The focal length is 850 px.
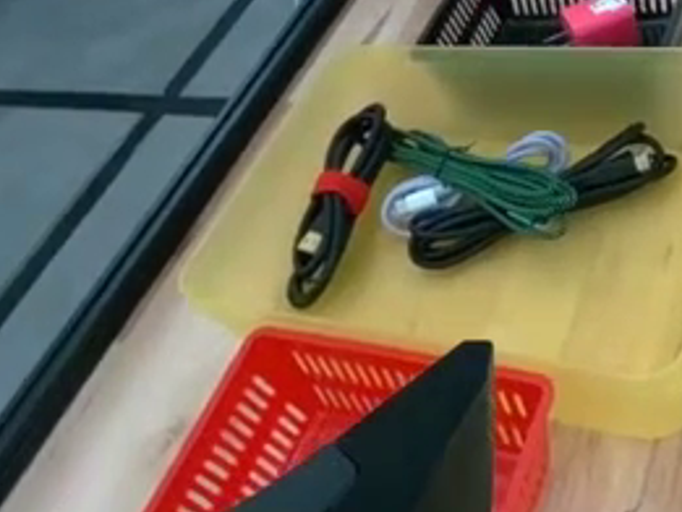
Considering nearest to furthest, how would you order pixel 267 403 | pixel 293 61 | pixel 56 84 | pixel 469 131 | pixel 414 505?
pixel 414 505, pixel 267 403, pixel 469 131, pixel 293 61, pixel 56 84

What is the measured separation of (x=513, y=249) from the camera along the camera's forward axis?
443 mm

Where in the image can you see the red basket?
[307,448]

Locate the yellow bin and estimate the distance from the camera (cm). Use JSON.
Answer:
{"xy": [555, 320], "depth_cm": 40.5}

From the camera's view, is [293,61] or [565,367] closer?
[565,367]

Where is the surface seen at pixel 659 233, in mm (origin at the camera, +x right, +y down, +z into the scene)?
(161, -11, 408)

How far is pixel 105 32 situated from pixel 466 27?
2360 millimetres

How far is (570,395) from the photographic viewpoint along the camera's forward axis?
344mm

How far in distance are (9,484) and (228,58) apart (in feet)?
6.448

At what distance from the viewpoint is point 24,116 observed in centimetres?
256.4

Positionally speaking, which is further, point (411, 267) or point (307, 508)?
point (411, 267)

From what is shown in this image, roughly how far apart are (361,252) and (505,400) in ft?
0.558

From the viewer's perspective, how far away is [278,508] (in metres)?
0.067

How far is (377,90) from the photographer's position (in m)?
0.512

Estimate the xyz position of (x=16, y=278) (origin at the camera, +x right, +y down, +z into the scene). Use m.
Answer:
(-0.696, 0.048, 2.085)

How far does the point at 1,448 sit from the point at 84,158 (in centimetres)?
190.0

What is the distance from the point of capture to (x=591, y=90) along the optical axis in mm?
435

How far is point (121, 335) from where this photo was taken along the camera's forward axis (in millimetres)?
529

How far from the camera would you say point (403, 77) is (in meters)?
0.498
